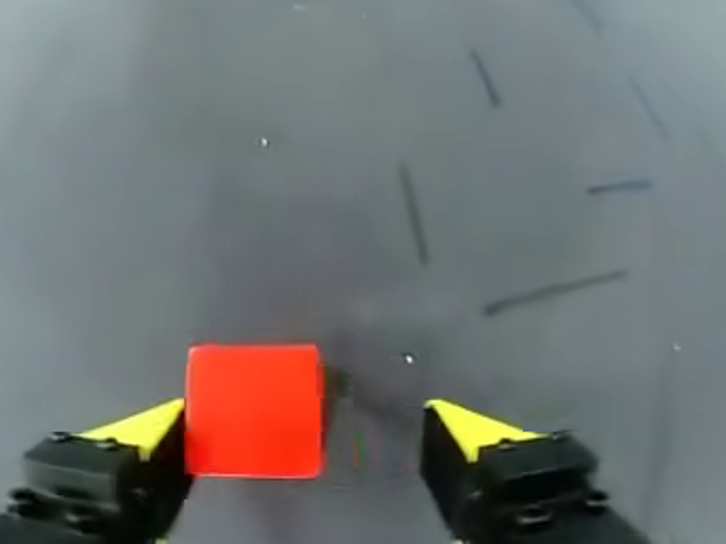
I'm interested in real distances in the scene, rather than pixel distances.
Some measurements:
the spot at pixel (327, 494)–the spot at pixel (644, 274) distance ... 13 centimeters
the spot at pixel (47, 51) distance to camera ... 17 centimeters
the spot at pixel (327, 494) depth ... 11 centimeters
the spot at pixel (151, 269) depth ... 13 centimeters
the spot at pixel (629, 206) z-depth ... 15 centimeters
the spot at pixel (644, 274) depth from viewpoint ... 14 centimeters
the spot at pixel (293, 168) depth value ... 15 centimeters
